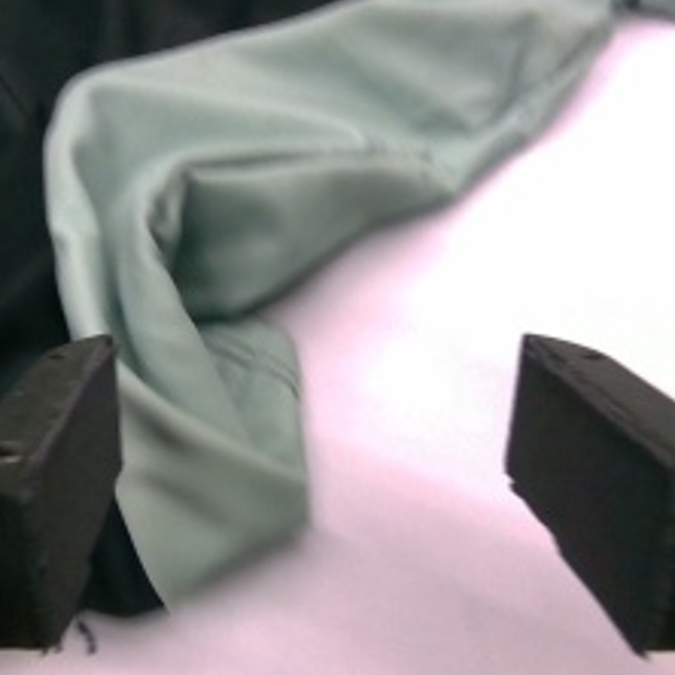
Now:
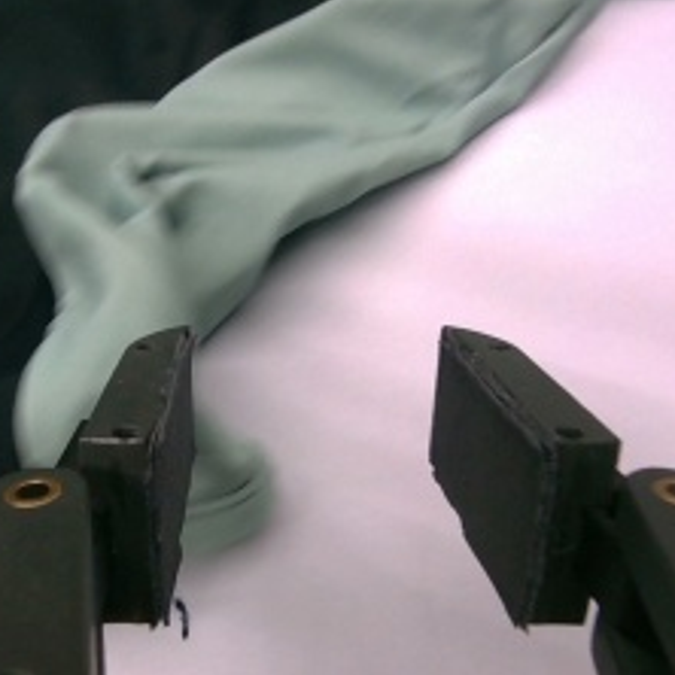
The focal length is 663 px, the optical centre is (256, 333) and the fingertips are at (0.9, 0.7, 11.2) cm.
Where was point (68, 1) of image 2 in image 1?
out of view
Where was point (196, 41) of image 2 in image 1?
[179, 33]
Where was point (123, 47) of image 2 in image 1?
[99, 19]
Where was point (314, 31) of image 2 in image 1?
[325, 36]
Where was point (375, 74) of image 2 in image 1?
[381, 93]
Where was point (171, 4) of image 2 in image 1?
out of view
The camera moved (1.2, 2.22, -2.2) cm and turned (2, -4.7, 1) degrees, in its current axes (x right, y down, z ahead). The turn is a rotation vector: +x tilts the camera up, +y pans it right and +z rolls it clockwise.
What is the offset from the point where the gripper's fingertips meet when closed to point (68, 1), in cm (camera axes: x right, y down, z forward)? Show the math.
In image 1: out of view, so can't triangulate
Depth ≈ 25.3 cm
Right of the camera ≈ -7.3 cm
Down from the camera ≈ -12.8 cm
Offset = (right, down, depth) - fingertips = (-7.3, -12.8, 25.3) - (0.9, 0.7, 11.2) = (-8.2, -13.5, 14.1) cm
Between the fingers? no
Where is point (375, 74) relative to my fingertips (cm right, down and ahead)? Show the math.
In image 1: (381, 93)
Lens distortion: small
With the camera's turn undone = (381, 93) rotated by (-2, 4.7, -1) degrees = (432, 112)
Disparity in x = 432 - 375 = 57 px
Pixels from centre = 432 - 256 = 176 px
Depth = (focal length * move right - pixels from centre * move ahead) / disparity = (663 * 1.2 - 176 * (-2.2)) / 57 = (795.6 - (-387.2)) / 57 = 1182.8 / 57 = 20.8 cm
Right of the camera = (x - centre x) * depth / focal length = (375 - 256) * 20.8 / 663 = 3.7 cm
Down from the camera = (y - centre y) * depth / focal length = (74 - 333) * 20.8 / 663 = -8.1 cm
Offset = (right, down, depth) - fingertips = (3.7, -8.1, 20.8) - (0.9, 0.7, 11.2) = (2.8, -8.8, 9.6) cm
Between the fingers? no
